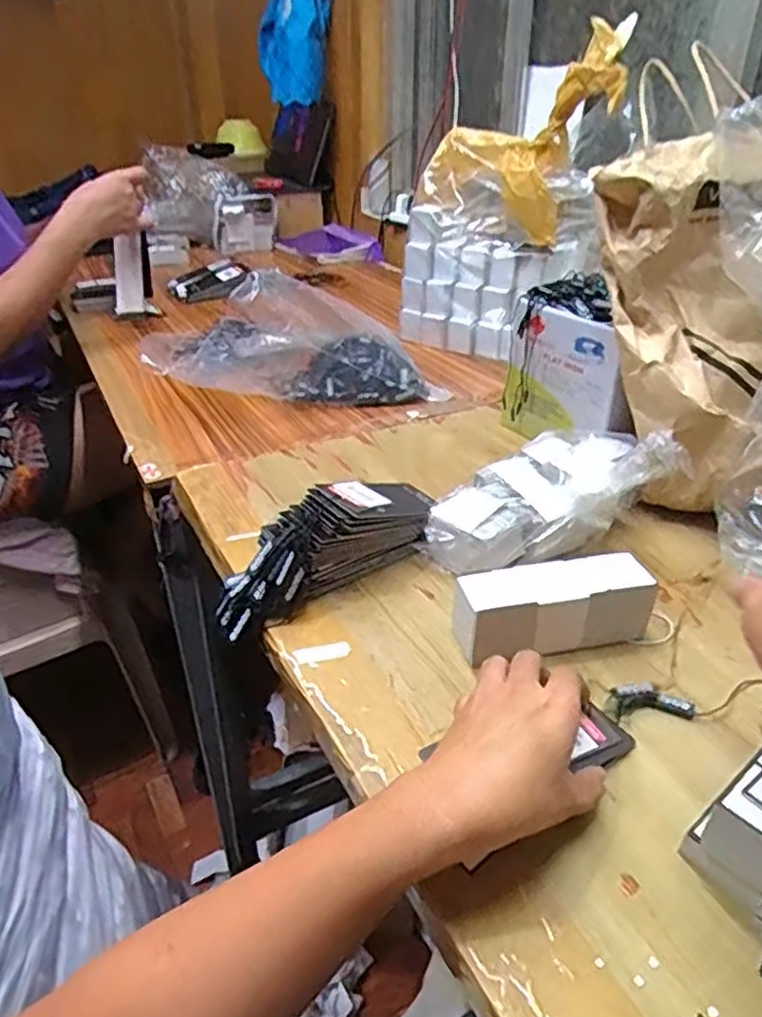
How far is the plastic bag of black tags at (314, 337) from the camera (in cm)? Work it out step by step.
Endpoints: (139, 347), (450, 396)
True span ~ 35.0 cm
Span in the image = sqrt((450 - 139)**2 + (396 - 347)**2) = 315 px
Focal length ~ 690 px
Depth = focal length * true span / span in the image = 690 * 35.0 / 315 = 76.7 cm
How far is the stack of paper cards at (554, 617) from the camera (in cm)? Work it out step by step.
Endpoints: (452, 623), (657, 591)
True span ~ 13.3 cm
Span in the image = sqrt((657 - 452)**2 + (623 - 591)**2) = 207 px
Depth = focal length * true span / span in the image = 690 * 13.3 / 207 = 44.3 cm
